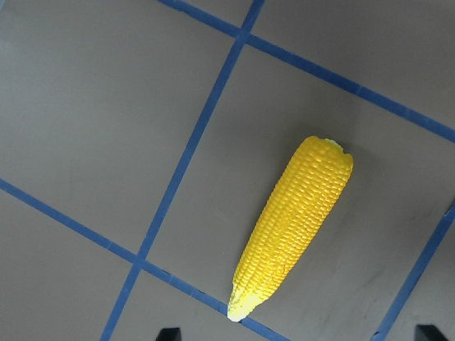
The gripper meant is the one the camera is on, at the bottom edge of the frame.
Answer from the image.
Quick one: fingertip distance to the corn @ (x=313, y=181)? Approx. 16.3cm.
